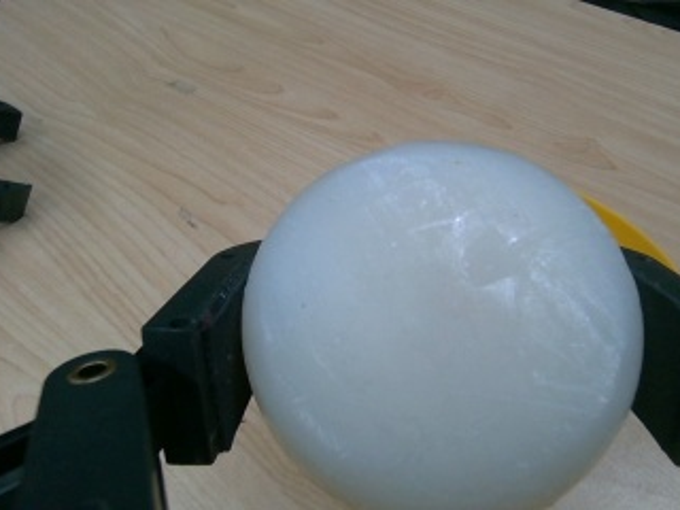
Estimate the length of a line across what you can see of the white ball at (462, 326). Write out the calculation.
Actual span ≈ 6.3 cm
Edges: (243, 326), (640, 326)
Apparent span = 640 - 243 = 397 px
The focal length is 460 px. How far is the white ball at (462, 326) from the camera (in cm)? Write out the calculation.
Distance = focal length × actual span / apparent span = 460 × 6.3 / 397 = 7.3 cm
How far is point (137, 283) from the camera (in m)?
0.231
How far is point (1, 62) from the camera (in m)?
0.349
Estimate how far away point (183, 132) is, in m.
0.298
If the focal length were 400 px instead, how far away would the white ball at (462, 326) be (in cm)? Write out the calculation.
Distance = focal length × actual span / apparent span = 400 × 6.3 / 397 = 6.3 cm
